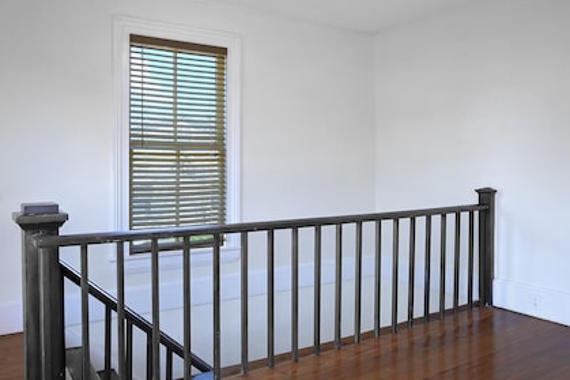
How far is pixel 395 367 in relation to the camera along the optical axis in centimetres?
259

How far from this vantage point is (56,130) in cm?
310

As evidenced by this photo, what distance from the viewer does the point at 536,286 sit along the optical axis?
11.8 ft

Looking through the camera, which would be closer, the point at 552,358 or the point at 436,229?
the point at 552,358

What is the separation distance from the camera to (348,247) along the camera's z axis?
15.6 ft

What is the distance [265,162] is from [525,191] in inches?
79.4

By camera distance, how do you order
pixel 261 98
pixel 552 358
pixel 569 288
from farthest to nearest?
pixel 261 98 → pixel 569 288 → pixel 552 358

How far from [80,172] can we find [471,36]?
3.27 m

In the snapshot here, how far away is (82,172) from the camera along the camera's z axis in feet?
10.5

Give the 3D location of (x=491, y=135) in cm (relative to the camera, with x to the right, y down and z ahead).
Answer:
(163, -44, 384)

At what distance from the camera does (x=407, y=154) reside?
4546 millimetres

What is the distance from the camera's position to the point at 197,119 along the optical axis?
3.73 meters

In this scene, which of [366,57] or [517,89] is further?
[366,57]

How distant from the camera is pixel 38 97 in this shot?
3.02 metres

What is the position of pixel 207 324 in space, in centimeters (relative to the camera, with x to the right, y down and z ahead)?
(-64, 110, 387)

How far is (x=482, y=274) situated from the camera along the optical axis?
3686 mm

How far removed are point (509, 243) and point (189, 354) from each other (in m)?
2.66

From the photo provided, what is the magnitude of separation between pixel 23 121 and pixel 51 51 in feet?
1.70

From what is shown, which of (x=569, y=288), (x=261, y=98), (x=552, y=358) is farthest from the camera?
(x=261, y=98)

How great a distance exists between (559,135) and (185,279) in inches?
110

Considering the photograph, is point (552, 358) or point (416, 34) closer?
point (552, 358)

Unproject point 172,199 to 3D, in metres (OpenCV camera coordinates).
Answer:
(-0.89, 0.07, 3.63)

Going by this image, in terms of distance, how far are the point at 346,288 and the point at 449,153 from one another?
5.26 feet
